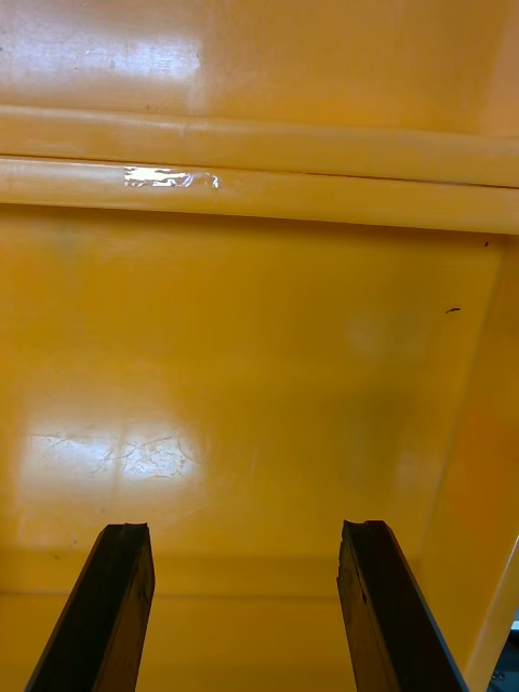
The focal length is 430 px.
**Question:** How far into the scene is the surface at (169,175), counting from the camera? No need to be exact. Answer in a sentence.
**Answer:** The camera sees the surface at (169,175) at a depth of 141 mm.

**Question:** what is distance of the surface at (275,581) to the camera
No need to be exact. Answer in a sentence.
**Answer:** From the viewpoint of this photo, the surface at (275,581) is 296 mm away.

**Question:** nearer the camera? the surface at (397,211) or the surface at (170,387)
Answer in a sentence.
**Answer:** Out of the surface at (397,211) and the surface at (170,387), closest to the camera is the surface at (397,211).

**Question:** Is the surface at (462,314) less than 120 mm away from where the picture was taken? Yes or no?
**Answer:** No

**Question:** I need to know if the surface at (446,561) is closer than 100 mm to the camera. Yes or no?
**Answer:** No

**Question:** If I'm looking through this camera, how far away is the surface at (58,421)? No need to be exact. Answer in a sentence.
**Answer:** The surface at (58,421) lies at roughly 245 mm from the camera.

